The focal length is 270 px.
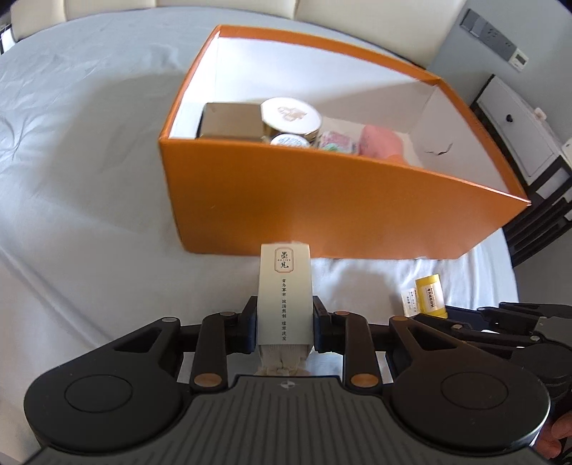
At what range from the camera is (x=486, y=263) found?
0.909 ft

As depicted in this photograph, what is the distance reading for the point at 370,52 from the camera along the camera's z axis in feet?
0.811

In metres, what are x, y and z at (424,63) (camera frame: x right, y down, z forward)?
(0.453, -0.577, 0.648)

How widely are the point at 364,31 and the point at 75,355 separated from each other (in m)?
0.939

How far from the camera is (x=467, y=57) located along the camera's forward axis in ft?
2.040

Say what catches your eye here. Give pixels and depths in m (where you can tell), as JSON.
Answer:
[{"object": "round tin", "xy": [290, 114], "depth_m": 0.277}, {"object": "orange box", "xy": [321, 211], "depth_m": 0.165}, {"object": "white sheet", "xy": [78, 186], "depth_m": 0.209}, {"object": "smaller tin", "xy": [288, 140]}, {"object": "brown carton", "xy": [230, 120], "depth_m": 0.228}, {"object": "cream packet", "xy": [285, 292], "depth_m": 0.130}]

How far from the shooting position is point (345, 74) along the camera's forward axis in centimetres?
27.6

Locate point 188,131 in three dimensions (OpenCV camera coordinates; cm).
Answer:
(-7.1, -7.7, 17.1)

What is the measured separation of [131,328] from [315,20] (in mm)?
863

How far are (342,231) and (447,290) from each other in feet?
0.494

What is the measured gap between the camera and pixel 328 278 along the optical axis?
22.2 centimetres

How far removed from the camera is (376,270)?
0.771 feet

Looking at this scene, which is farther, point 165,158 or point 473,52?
point 473,52

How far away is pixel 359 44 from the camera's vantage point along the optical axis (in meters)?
0.589

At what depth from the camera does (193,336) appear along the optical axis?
9.1 centimetres

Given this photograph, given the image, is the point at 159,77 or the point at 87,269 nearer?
the point at 87,269

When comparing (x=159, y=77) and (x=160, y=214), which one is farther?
(x=159, y=77)

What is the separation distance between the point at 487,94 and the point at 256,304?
1.089 metres
